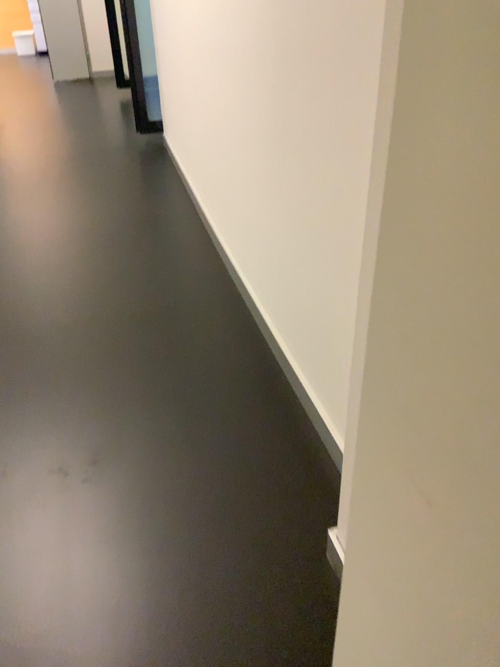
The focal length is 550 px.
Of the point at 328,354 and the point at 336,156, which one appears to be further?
the point at 328,354

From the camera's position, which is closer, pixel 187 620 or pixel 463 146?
pixel 463 146

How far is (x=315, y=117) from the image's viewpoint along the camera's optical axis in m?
1.25

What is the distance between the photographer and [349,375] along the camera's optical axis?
1178 mm

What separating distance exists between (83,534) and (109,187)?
8.36ft

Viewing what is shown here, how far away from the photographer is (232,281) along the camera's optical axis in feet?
7.66

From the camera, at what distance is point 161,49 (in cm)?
334

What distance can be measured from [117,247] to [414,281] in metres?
2.36

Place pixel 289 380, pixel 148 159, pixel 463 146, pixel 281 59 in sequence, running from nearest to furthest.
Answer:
pixel 463 146, pixel 281 59, pixel 289 380, pixel 148 159

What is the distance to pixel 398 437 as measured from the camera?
22.0 inches

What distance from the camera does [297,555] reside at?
125 cm

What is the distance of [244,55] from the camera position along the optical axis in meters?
1.72

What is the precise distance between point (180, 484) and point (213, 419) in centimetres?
26

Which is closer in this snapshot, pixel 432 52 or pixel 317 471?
pixel 432 52

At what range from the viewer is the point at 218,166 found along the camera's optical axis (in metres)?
2.32

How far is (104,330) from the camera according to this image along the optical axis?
207cm

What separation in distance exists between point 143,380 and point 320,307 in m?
0.69

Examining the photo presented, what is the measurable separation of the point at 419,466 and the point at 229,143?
178 cm

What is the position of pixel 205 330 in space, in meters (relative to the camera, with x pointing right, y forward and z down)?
(-0.16, 2.05, 0.02)

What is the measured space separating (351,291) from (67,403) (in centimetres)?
100

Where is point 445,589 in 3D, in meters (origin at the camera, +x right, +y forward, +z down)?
(0.18, 0.51, 0.24)

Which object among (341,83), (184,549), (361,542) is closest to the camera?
(361,542)

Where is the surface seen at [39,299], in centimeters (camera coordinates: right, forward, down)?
(-87, 229, -11)
